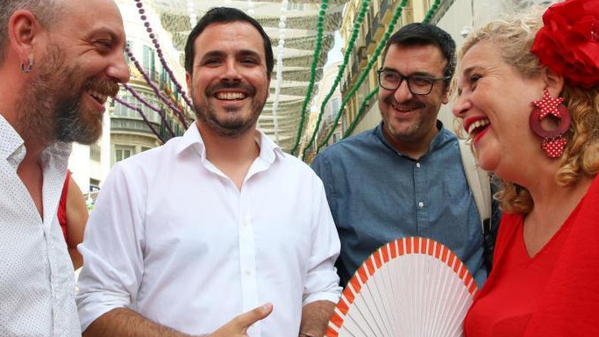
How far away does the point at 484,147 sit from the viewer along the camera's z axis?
1788 millimetres

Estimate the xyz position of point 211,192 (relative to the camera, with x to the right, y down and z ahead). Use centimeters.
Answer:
(-33, 9, 218)

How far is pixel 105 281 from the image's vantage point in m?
1.97

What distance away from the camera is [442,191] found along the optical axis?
2.71 m

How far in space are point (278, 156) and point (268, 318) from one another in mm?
678

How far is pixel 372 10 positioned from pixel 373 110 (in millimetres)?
11333

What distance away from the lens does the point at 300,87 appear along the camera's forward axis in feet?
48.0

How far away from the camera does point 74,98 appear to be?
1.74 metres

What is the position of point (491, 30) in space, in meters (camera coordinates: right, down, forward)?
(0.60, -0.43, 1.84)

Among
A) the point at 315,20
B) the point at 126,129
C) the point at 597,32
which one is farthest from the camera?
the point at 126,129

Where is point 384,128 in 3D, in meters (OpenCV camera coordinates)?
(0.42, -0.20, 2.89)

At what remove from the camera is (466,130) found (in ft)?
6.28

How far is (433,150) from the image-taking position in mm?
2827

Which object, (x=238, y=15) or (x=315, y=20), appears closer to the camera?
(x=238, y=15)

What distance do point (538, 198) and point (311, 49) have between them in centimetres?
990

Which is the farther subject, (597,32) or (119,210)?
(119,210)

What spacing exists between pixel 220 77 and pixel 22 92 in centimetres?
82

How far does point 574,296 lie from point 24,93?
1.56 metres

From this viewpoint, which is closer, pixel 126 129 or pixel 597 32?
pixel 597 32

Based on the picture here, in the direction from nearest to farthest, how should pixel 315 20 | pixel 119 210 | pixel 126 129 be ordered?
pixel 119 210
pixel 315 20
pixel 126 129

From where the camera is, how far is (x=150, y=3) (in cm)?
935

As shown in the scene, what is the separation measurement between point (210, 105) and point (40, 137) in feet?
2.48

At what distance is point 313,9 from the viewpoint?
973cm
